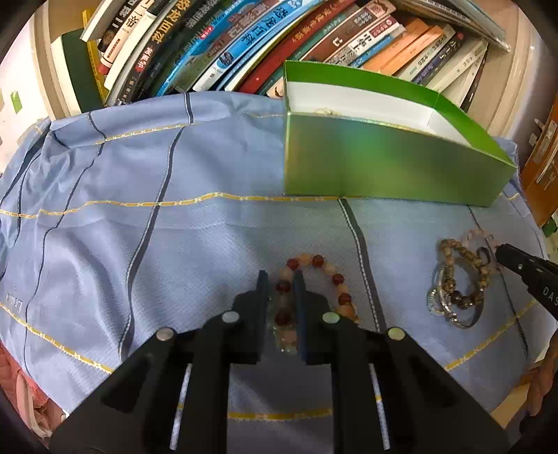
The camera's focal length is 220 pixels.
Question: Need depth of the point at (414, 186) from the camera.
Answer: 16.2 cm

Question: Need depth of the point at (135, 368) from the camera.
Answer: 4.6 cm

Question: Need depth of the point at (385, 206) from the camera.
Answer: 17.2 cm

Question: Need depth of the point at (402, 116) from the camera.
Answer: 28.9 cm

